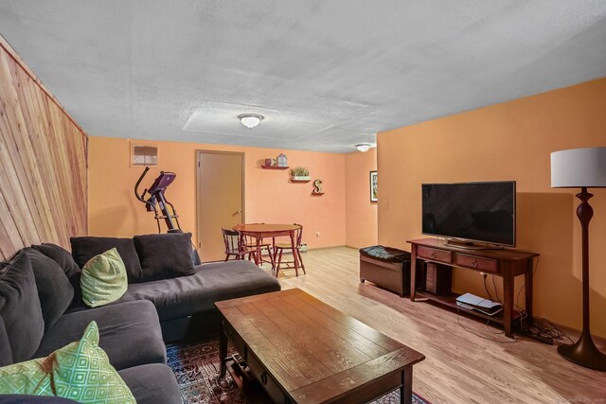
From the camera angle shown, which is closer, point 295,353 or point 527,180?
point 295,353

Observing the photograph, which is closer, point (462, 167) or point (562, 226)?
point (562, 226)

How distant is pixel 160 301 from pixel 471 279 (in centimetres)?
317

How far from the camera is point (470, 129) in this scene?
133 inches

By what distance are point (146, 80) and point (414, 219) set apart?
3452mm

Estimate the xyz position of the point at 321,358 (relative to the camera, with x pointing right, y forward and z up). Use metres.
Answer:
(0.09, 1.41, -0.74)

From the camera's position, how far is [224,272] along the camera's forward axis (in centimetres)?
297

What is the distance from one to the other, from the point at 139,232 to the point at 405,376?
478 cm

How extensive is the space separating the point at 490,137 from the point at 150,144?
4925 mm

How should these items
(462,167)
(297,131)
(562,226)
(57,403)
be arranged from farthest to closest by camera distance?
(297,131), (462,167), (562,226), (57,403)

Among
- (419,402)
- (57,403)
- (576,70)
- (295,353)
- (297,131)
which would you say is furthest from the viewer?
(297,131)

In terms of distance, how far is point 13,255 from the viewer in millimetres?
1906

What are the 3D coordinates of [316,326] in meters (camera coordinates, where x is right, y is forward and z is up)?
(0.08, 1.73, -0.73)

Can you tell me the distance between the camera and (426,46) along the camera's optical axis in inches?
75.3

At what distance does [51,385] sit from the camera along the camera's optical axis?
0.83m

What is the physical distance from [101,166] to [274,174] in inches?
115

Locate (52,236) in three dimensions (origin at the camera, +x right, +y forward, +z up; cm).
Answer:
(-233, 275, -32)

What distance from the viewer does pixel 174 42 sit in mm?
1846

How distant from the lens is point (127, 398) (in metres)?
0.95

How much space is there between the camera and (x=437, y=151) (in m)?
3.72

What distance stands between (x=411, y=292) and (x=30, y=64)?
4.04 metres

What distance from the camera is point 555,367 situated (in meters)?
2.11

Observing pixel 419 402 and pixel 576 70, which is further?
pixel 576 70
